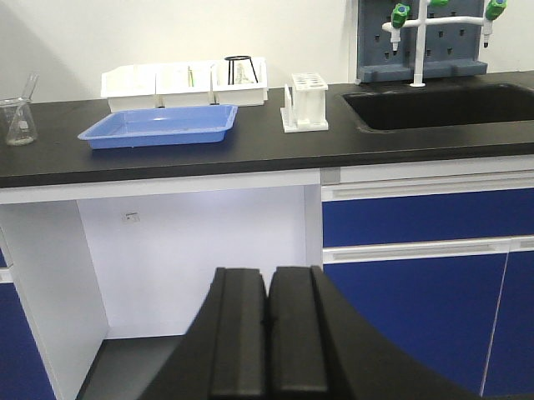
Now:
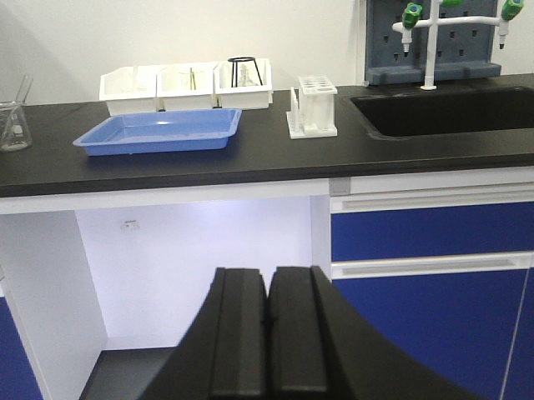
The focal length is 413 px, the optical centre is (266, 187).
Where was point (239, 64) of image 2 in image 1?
[236, 63]
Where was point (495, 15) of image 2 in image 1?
[481, 15]
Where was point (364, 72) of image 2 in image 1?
[356, 71]
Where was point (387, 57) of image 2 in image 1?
[378, 56]
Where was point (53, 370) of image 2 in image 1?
[58, 356]
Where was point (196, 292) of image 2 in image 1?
[195, 283]
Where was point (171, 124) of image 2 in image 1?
[170, 120]
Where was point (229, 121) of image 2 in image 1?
[225, 116]
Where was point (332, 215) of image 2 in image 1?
[323, 203]
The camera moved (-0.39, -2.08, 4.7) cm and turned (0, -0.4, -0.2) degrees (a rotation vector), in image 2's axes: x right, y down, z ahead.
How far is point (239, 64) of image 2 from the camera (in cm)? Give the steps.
Same point in image 1: (236, 63)
Lens distortion: small
With the camera's turn undone = (236, 63) rotated by (0, 0.4, 0.2) degrees = (239, 63)
Shift in y = 63 - 64 = -1 px, too small to triangulate
Estimated depth ~ 119.8 cm
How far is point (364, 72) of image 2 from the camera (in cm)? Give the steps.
Same point in image 1: (356, 71)
Lens distortion: small
With the camera's turn undone = (356, 71) rotated by (0, 0.4, 0.2) degrees = (359, 71)
Shift in x = 359 - 364 = -5 px, too small to triangulate
Estimated depth ~ 135.5 cm
